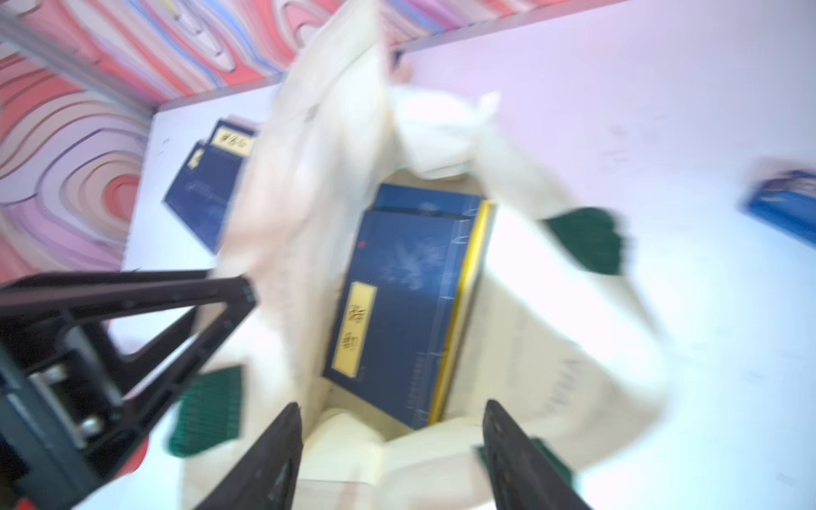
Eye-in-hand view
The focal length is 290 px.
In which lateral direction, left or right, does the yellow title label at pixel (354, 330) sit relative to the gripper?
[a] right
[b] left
[b]
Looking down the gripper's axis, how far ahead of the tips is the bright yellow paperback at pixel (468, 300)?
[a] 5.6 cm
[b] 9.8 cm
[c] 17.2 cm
[c]
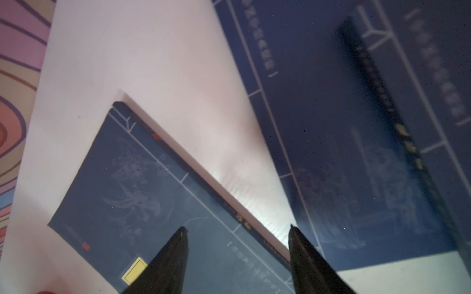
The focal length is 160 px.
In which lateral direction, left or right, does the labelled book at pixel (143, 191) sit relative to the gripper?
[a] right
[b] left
[b]
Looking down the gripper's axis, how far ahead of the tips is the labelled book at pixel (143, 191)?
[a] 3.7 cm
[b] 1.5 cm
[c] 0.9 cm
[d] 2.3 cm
[a]
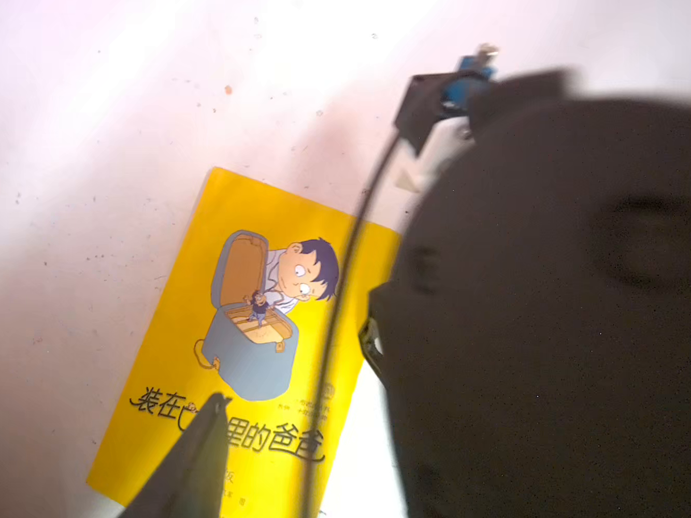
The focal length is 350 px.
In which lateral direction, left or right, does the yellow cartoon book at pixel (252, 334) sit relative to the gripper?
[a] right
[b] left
[b]
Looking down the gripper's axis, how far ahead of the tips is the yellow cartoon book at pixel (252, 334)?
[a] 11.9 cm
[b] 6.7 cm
[a]
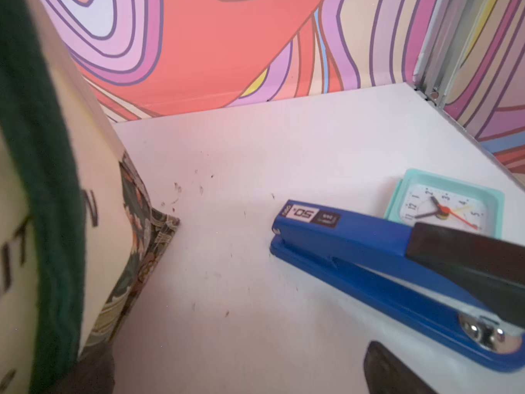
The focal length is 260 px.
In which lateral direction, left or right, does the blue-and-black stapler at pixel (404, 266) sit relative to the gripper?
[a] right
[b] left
[a]
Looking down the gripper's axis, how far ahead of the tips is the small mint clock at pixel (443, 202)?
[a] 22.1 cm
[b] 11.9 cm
[b]
